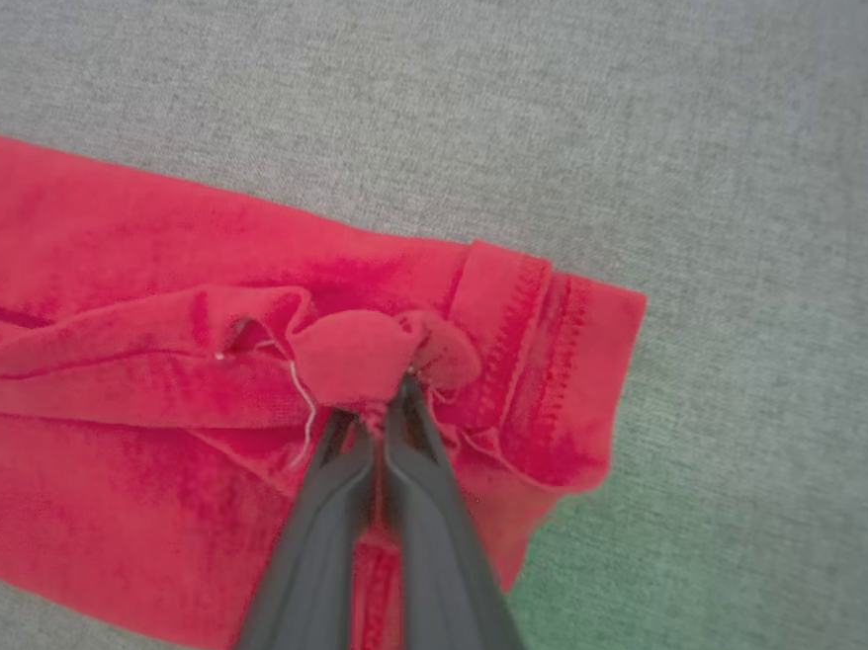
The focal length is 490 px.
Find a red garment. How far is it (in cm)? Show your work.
Position in the image: (31, 312)
Endpoints: (99, 618), (194, 183)
Size in pixels = √((194 - 99)² + (618 - 183)²) = 445 px
Real size ≈ 11.1 cm
Distance from the camera = focal length · real size / size in pixels = 490 · 11.1 / 445 = 12.2 cm
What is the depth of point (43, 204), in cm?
13.2
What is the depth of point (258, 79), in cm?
14.5
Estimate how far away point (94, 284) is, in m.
0.12
